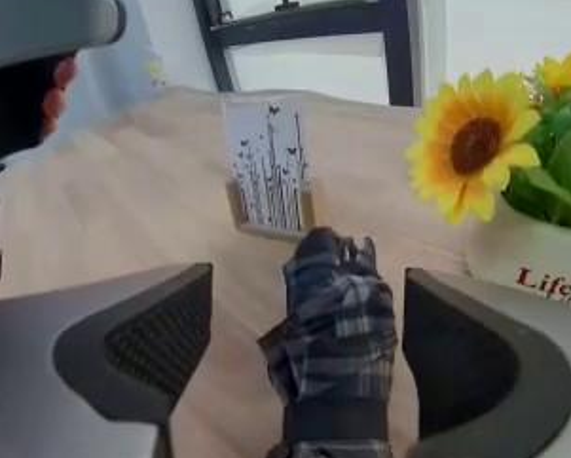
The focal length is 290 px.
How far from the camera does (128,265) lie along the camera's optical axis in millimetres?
321

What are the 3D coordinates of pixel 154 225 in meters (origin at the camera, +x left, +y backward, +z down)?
(0.170, -0.370, 0.002)

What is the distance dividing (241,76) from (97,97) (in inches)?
25.52

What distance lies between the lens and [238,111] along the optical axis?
0.255 m

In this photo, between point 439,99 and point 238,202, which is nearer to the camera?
point 439,99

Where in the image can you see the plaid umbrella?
(331, 407)

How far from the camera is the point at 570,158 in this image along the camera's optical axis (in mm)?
114

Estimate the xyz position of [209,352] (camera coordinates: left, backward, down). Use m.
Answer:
(0.059, -0.231, 0.098)

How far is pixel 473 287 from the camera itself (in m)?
0.078

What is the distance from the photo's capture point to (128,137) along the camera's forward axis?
2.213 ft

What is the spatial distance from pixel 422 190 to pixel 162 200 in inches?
14.36

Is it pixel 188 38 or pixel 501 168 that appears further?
pixel 188 38

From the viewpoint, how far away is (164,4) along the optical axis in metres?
0.875

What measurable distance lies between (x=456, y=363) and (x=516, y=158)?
91 millimetres

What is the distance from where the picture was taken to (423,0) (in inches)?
20.66

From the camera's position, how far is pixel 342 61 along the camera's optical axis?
2.601 ft

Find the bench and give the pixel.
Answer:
(133, 200)

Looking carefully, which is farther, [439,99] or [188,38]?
[188,38]

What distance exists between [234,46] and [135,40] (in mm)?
428
